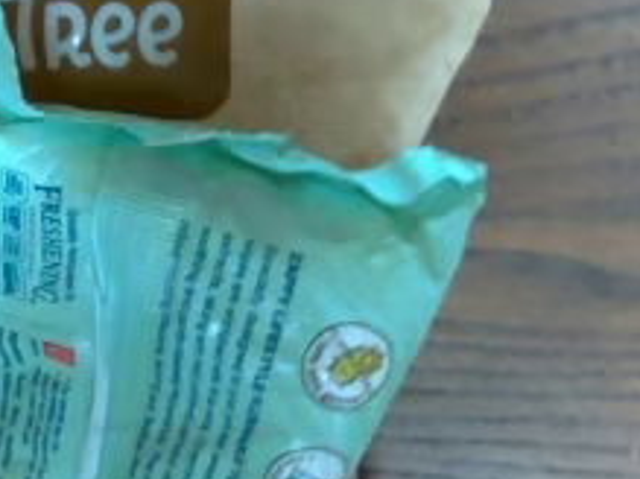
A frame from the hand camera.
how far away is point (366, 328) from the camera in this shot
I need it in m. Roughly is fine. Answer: 0.13 m
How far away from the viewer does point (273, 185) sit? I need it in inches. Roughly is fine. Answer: 5 in
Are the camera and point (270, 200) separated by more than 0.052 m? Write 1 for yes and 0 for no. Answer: 1
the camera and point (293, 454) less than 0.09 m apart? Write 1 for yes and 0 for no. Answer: 0
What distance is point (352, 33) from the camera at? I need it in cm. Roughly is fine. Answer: 16 cm
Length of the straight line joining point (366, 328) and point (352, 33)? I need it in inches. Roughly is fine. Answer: 2 in
